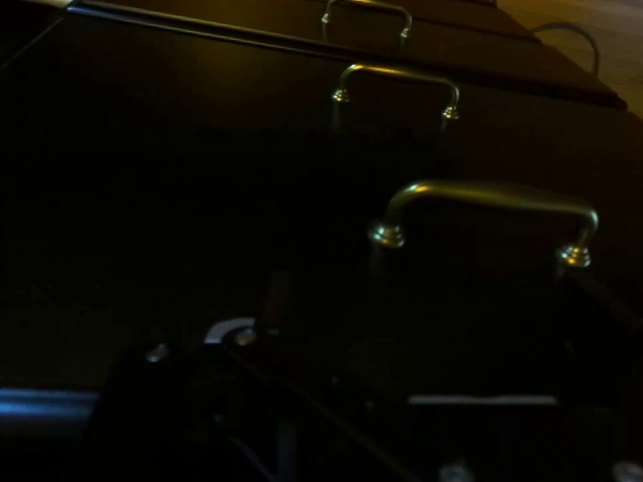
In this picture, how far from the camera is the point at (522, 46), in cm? Looks like 66.3 cm.
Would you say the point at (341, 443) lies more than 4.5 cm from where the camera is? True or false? true
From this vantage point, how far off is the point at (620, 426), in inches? Somewhere near 3.1 in.
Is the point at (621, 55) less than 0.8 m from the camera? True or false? false
